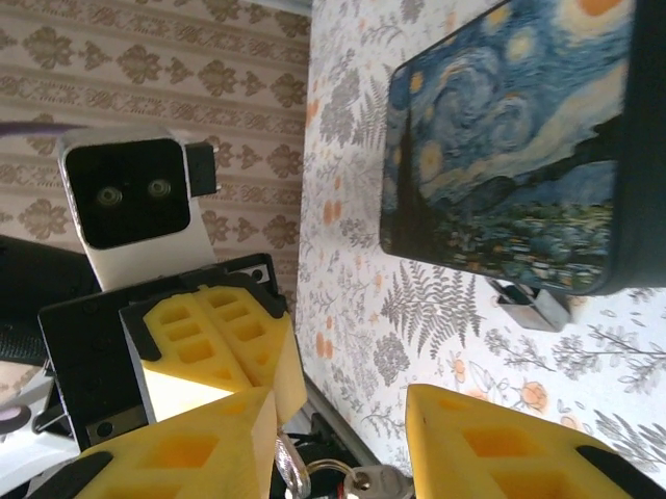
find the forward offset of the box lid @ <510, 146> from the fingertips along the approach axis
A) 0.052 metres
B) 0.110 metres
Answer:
B
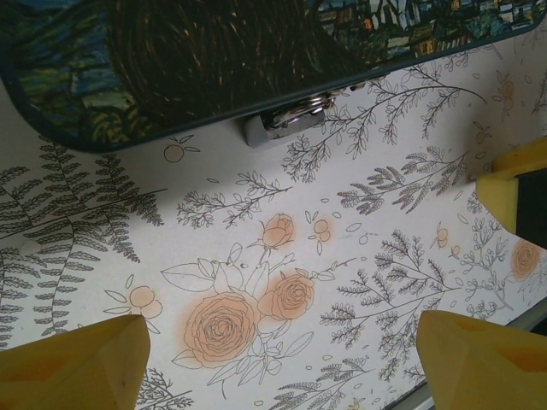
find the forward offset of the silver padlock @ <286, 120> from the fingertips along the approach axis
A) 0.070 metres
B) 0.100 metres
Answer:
A
